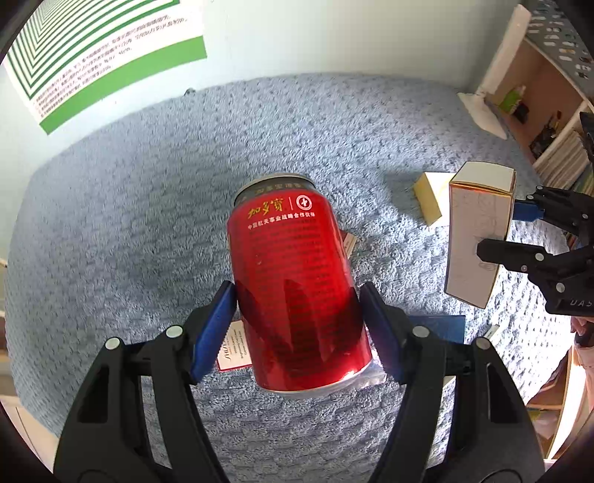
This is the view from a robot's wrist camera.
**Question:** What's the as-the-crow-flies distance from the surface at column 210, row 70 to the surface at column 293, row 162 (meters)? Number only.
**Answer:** 0.276

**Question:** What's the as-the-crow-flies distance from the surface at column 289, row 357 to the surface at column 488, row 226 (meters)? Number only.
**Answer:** 0.142

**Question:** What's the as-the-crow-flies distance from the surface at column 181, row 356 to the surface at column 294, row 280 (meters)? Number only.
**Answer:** 0.056

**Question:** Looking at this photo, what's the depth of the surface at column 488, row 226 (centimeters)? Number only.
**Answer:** 11.2

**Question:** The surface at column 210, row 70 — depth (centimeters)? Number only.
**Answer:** 33.3

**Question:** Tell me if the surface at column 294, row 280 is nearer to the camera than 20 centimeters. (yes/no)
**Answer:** yes

